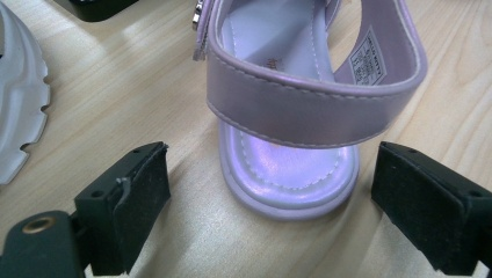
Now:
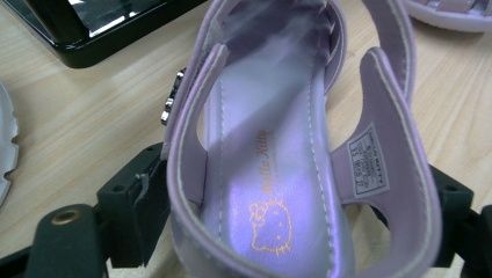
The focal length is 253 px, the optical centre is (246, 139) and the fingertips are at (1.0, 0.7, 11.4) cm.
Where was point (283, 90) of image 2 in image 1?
[288, 27]
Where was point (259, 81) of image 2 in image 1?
[265, 21]
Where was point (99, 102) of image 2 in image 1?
[117, 49]
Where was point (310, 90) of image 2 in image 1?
[312, 27]
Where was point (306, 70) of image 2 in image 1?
[308, 11]
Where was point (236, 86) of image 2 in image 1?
[244, 26]
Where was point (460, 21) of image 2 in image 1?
out of view
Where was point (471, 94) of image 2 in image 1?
[460, 31]
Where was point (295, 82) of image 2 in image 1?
[298, 21]
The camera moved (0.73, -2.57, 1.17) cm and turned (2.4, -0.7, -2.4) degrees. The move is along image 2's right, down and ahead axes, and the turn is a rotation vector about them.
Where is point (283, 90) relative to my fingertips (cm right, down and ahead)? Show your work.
Match in image 1: (288, 27)
Lens distortion: small
Corrected for the turn = (288, 27) rotated by (-2.4, 0.7, 2.4) degrees = (295, 41)
Parallax in y = 41 − 90 = -49 px
Pixels from centre = 41 − 139 = -98 px
Depth = (focal length × move down − pixels from centre × move ahead) / parallax = (253 × (-2.57) − (-98) × 1.17) / (-49) = (-650.21 − (-114.66)) / (-49) = -535.55 / (-49) = 10.9 cm
Right of the camera = (x − centre x) × depth / focal length = (283 − 246) × 10.9 / 253 = 1.6 cm
Down from the camera = (y − centre y) × depth / focal length = (90 − 139) × 10.9 / 253 = -2.1 cm
From the fingertips = (right, down, depth) − fingertips = (1.6, -2.1, 10.9) − (1.0, 0.7, 11.4) = (0.6, -2.8, -0.5) cm
Between the fingers? no
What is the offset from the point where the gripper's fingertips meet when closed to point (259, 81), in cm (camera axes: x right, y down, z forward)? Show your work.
Match in image 1: (265, 21)
Lens distortion: small
Corrected for the turn = (265, 21) rotated by (-2.4, 0.7, 2.4) degrees = (272, 34)
Parallax in y = 34 − 81 = -47 px
Pixels from centre = 34 − 139 = -105 px
Depth = (focal length × move down − pixels from centre × move ahead) / parallax = (253 × (-2.57) − (-105) × 1.17) / (-47) = (-650.21 − (-122.85)) / (-47) = -527.36 / (-47) = 11.2 cm
Right of the camera = (x − centre x) × depth / focal length = (259 − 246) × 11.2 / 253 = 0.6 cm
Down from the camera = (y − centre y) × depth / focal length = (81 − 139) × 11.2 / 253 = -2.6 cm
From the fingertips = (right, down, depth) − fingertips = (0.6, -2.6, 11.2) − (1.0, 0.7, 11.4) = (-0.4, -3.3, -0.2) cm
Between the fingers? no
